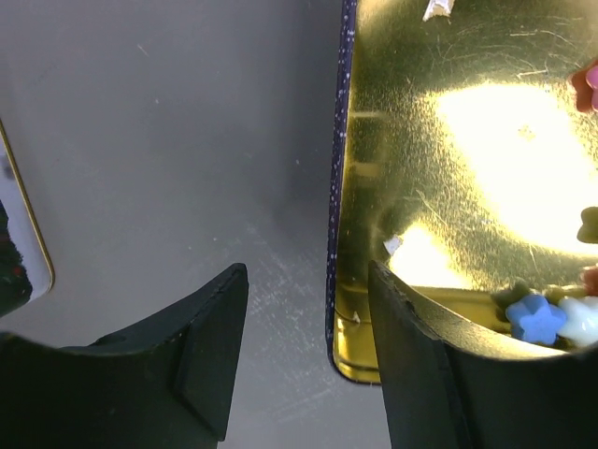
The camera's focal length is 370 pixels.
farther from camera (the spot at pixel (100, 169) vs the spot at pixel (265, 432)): the spot at pixel (265, 432)
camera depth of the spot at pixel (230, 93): 0.170 meters
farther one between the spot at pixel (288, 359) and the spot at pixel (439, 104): the spot at pixel (288, 359)
